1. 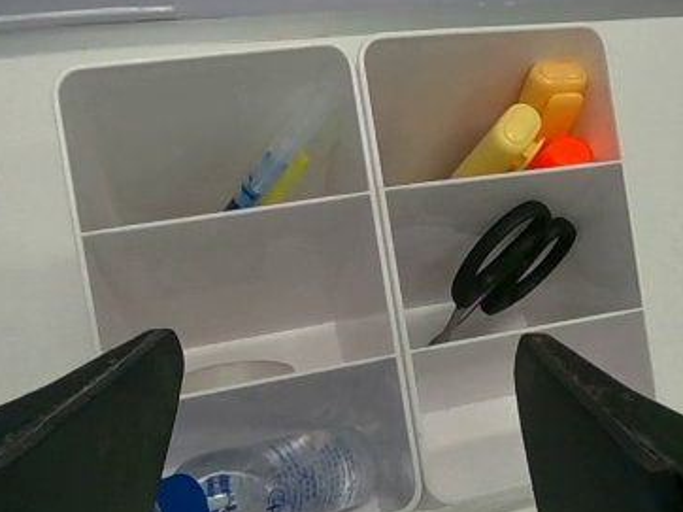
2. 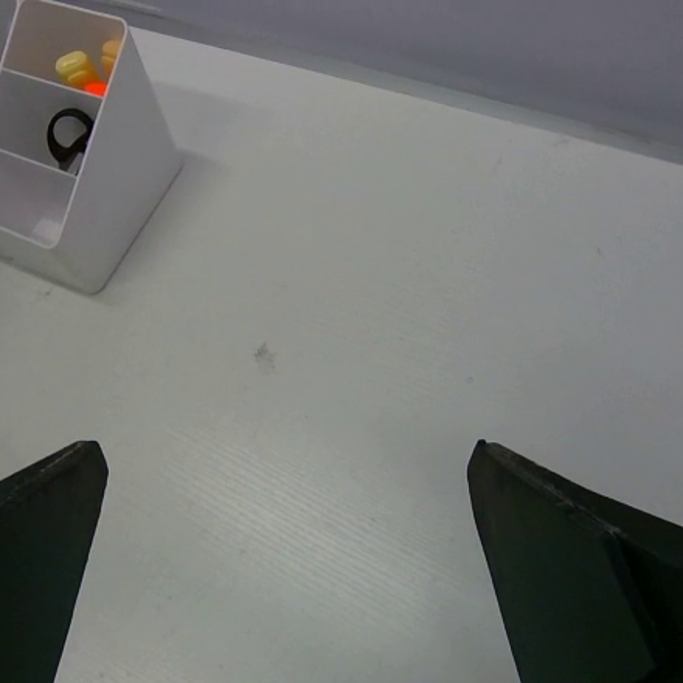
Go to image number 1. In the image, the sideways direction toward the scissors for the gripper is right.
